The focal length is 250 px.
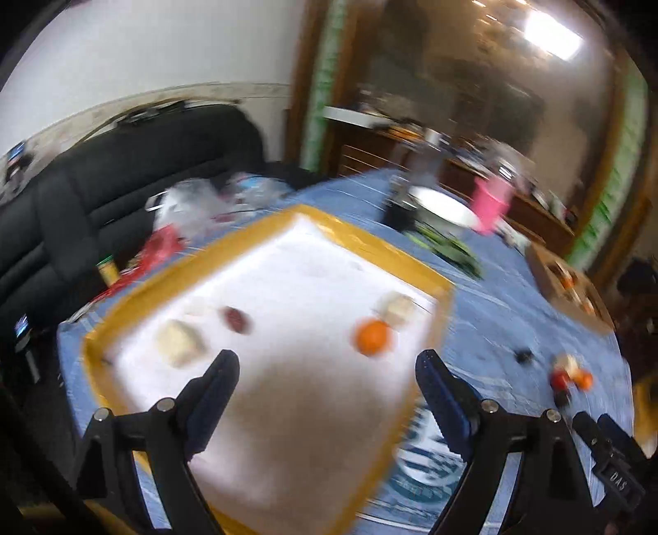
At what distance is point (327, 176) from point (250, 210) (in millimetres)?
555

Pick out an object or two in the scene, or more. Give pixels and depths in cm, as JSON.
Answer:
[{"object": "dark red fruit", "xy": [237, 319], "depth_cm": 21.3}, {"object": "black sofa", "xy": [123, 185], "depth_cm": 59.1}]

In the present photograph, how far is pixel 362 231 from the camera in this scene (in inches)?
12.40

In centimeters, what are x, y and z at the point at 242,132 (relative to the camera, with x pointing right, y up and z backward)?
(-37.8, 68.0, -94.5)

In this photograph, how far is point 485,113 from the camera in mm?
747

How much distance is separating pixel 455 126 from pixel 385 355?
107.8cm

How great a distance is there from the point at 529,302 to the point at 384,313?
0.312 metres

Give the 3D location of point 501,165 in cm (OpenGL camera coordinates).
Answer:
(37.9, 25.6, -40.5)

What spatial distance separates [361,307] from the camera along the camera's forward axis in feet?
0.887

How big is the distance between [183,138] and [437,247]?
941 mm

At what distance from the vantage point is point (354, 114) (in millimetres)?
893

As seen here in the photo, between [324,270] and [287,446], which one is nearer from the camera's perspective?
[287,446]

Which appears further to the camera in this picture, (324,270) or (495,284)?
(495,284)

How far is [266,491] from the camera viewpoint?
126mm

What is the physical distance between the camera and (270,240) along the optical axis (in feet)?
1.009

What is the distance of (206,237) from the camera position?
0.309 m

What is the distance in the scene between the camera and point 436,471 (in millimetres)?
151

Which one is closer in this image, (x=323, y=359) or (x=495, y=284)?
(x=323, y=359)
